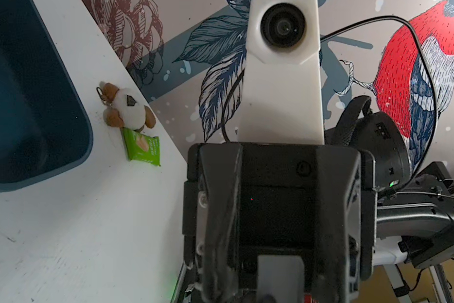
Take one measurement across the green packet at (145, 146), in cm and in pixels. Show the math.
True size: about 6.5 cm
Edges: (124, 142), (159, 150)
Size in pixels = sqrt((159 - 124)^2 + (150 - 142)^2) = 36 px
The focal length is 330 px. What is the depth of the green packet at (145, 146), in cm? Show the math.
Distance from the camera = focal length * true size / size in pixels = 330 * 6.5 / 36 = 59.6 cm
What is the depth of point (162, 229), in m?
0.55
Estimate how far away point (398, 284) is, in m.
0.81
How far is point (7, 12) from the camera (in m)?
0.39
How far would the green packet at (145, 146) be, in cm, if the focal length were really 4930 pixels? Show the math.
Distance from the camera = focal length * true size / size in pixels = 4930 * 6.5 / 36 = 890.1 cm
